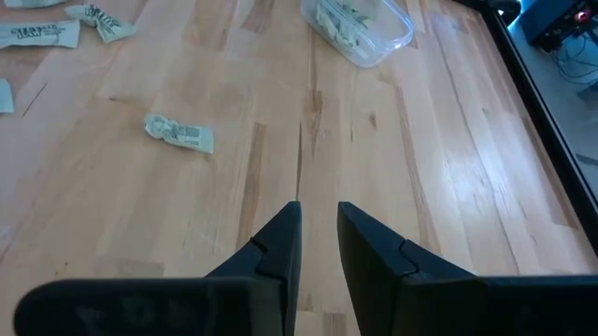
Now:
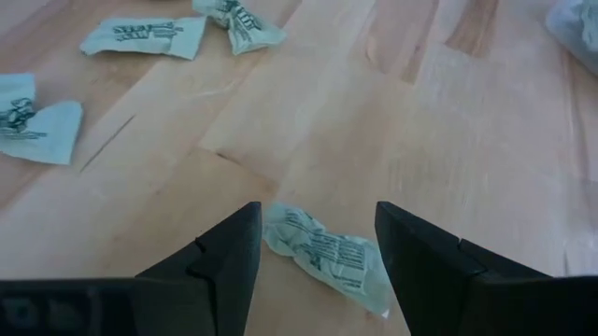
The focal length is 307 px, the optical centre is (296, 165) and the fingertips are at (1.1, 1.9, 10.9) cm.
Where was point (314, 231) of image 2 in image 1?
[172, 125]
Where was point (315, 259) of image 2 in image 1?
[174, 135]
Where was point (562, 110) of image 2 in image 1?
[305, 57]
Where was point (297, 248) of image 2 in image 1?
[164, 131]
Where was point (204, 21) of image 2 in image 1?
[78, 22]
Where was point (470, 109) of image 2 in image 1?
[256, 62]
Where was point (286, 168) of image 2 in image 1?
[152, 102]
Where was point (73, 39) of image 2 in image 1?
out of view
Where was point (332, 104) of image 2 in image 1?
[174, 66]
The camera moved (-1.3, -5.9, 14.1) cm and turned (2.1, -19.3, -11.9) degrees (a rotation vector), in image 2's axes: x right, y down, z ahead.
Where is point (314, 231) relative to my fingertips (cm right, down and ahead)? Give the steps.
Match in image 1: (172, 125)
Lens distortion: small
With the camera's turn undone = (172, 125) rotated by (-2.1, 19.3, 11.9) degrees = (290, 126)
Disparity in y = 126 − 231 = -105 px
Pixels from centre = 126 − 165 = -39 px
Depth = (focal length × move down − pixels from centre × move ahead) / disparity = (307 × (-5.9) − (-39) × 14.1) / (-105) = (-1811.3 − (-549.9)) / (-105) = -1261.4 / (-105) = 12.0 cm
Right of the camera = (x − centre x) × depth / focal length = (314 − 296) × 12.0 / 307 = 0.7 cm
Down from the camera = (y − centre y) × depth / focal length = (231 − 165) × 12.0 / 307 = 2.6 cm
From the fingertips = (right, down, depth) − fingertips = (0.7, 2.6, 12.0) − (1.1, 1.9, 10.9) = (-0.4, 0.7, 1.1) cm
Would closing now pinch that exact spot? maybe
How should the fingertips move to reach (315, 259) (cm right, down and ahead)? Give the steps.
Match in image 1: (174, 135)
Lens distortion: small
With the camera's turn undone = (174, 135) rotated by (-2.1, 19.3, 11.9) degrees = (290, 136)
Disparity in y = 136 − 259 = -123 px
Pixels from centre = 136 − 165 = -29 px
Depth = (focal length × move down − pixels from centre × move ahead) / disparity = (307 × (-5.9) − (-29) × 14.1) / (-123) = (-1811.3 − (-408.9)) / (-123) = -1402.4 / (-123) = 11.4 cm
Right of the camera = (x − centre x) × depth / focal length = (315 − 296) × 11.4 / 307 = 0.7 cm
Down from the camera = (y − centre y) × depth / focal length = (259 − 165) × 11.4 / 307 = 3.5 cm
From the fingertips = (right, down, depth) − fingertips = (0.7, 3.5, 11.4) − (1.1, 1.9, 10.9) = (-0.4, 1.6, 0.5) cm
Would closing now pinch that exact spot? maybe
